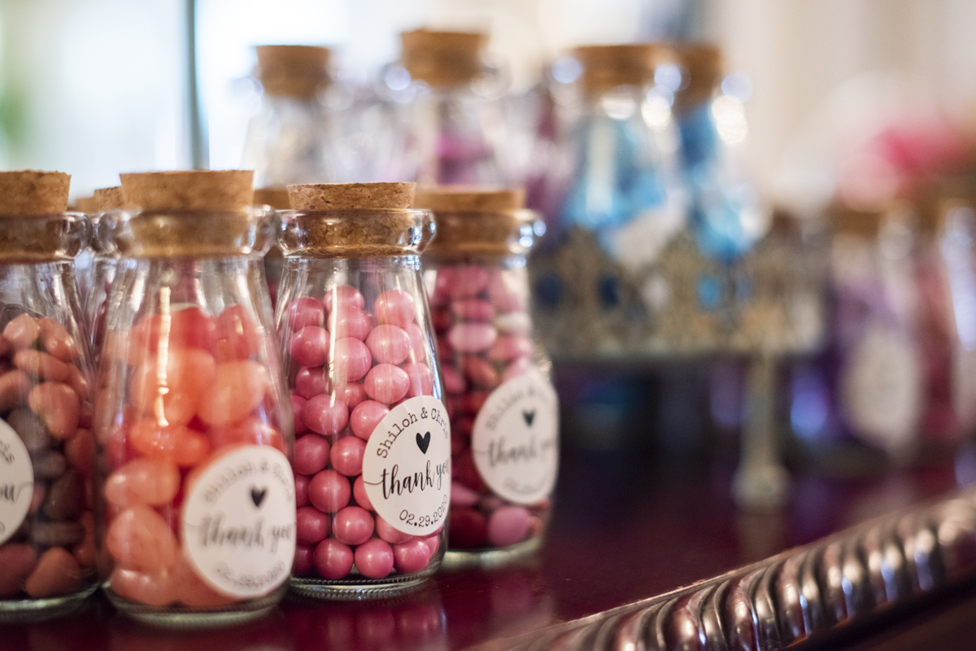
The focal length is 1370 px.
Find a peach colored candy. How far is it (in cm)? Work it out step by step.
Location: (169, 442)
Edges: (128, 434), (209, 451)
Size in the image = √((209 - 128)² + (451 - 434)²) = 83 px
Actual size ≈ 2.0 cm
Depth = focal length · actual size / size in the image = 1370 · 2.0 / 83 = 33.0 cm
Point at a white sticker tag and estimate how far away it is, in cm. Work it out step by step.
Location: (241, 522)
Edges: (233, 596), (253, 445)
Size in the image = √((253 - 233)² + (596 - 445)²) = 152 px
Actual size ≈ 3.7 cm
Depth = focal length · actual size / size in the image = 1370 · 3.7 / 152 = 33.3 cm
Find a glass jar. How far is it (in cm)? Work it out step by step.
Location: (192, 409)
Edges: (189, 175), (196, 624)
Size in the image = √((196 - 189)² + (624 - 175)²) = 449 px
Actual size ≈ 11.0 cm
Depth = focal length · actual size / size in the image = 1370 · 11.0 / 449 = 33.6 cm
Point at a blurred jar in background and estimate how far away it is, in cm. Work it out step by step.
Location: (864, 351)
Edges: (854, 470), (877, 211)
Size in the image = √((877 - 854)² + (470 - 211)²) = 260 px
Actual size ≈ 11.1 cm
Depth = focal length · actual size / size in the image = 1370 · 11.1 / 260 = 58.5 cm
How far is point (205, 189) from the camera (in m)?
0.335
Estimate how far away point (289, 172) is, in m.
0.475
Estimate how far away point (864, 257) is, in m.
0.597
